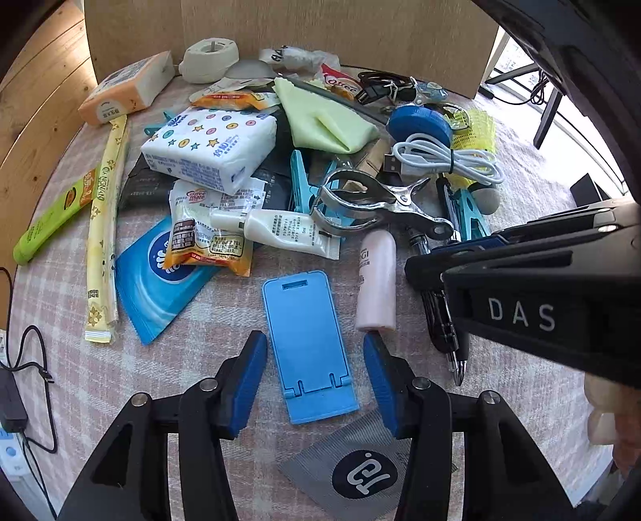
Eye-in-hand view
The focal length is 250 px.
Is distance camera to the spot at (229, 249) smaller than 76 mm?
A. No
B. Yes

A

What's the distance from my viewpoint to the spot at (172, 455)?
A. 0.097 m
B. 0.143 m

A

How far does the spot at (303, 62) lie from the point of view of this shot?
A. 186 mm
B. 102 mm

A

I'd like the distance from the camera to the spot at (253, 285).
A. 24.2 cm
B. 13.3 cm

B

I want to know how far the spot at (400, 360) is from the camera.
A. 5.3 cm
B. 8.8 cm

B

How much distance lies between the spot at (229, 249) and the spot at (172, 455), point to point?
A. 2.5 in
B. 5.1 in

B

